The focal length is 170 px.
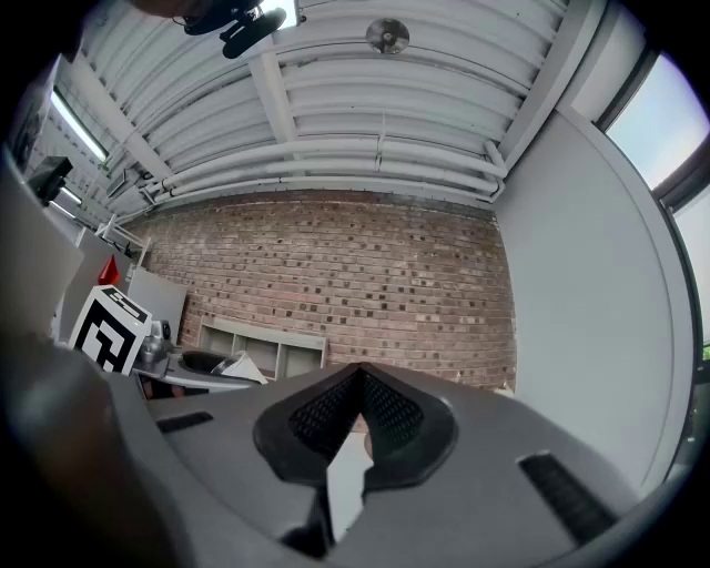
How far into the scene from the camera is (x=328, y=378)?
0.275 feet

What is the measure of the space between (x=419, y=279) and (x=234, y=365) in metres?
1.094

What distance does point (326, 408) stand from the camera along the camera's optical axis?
7.1 cm

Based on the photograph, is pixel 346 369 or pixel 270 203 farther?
pixel 270 203

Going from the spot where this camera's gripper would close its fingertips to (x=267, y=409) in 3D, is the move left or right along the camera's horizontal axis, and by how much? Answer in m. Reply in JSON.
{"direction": "left", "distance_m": 0.028}

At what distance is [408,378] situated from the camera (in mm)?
83

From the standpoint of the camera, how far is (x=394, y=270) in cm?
111.6

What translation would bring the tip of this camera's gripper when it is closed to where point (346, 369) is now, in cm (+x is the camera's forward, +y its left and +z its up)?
(-0.9, 0.1, 0.0)

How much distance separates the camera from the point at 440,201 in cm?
129.7

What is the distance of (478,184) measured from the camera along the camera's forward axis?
1009 mm

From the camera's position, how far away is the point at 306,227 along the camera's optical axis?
122.1 centimetres

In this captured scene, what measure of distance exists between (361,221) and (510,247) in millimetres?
1258

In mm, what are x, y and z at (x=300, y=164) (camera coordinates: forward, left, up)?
(1064, 446, 891)

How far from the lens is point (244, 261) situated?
115.5 cm

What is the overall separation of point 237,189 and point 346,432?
6.705 ft

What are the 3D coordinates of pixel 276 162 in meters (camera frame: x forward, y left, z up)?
(1.081, 0.656, 0.961)

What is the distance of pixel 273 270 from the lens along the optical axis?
1.128 meters

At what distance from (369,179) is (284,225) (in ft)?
2.496

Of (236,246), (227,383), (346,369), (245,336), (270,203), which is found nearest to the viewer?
(346,369)

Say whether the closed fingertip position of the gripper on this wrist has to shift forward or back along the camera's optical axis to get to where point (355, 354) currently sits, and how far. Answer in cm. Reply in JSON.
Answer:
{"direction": "forward", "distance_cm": 86.2}

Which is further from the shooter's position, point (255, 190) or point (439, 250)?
point (255, 190)

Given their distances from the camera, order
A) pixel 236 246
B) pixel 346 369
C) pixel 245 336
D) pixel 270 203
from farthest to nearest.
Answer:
1. pixel 270 203
2. pixel 236 246
3. pixel 245 336
4. pixel 346 369

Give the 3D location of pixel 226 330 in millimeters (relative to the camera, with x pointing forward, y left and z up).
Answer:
(859, 817, -282)

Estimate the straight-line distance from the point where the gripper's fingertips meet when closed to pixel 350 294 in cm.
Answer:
96.8

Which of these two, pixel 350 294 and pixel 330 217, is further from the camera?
pixel 330 217

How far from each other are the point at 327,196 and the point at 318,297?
2.814ft

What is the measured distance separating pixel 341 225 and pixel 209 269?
1181mm
